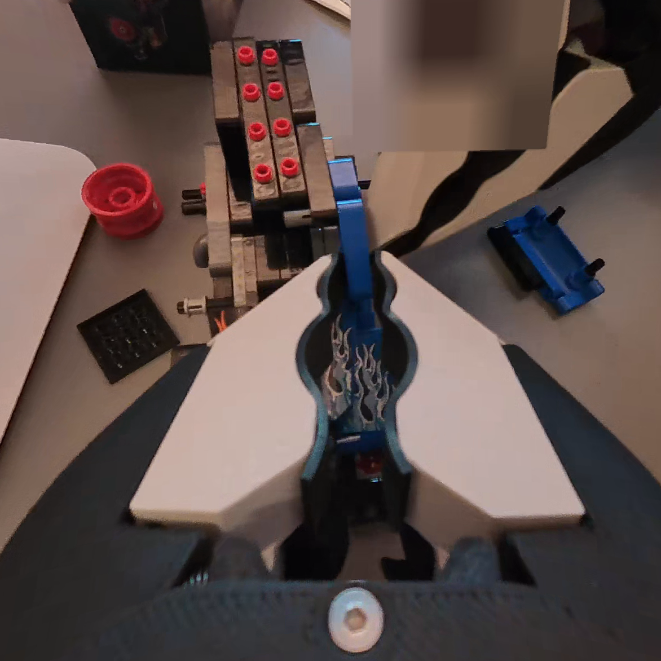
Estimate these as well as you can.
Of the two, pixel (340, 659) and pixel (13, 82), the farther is pixel (13, 82).
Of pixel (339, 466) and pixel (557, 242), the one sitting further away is pixel (557, 242).
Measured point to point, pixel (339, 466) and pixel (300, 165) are 4 inches apart.
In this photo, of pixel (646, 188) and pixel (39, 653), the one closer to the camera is pixel (39, 653).
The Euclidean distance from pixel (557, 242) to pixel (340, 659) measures 9 inches.
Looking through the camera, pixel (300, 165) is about 6 inches away.
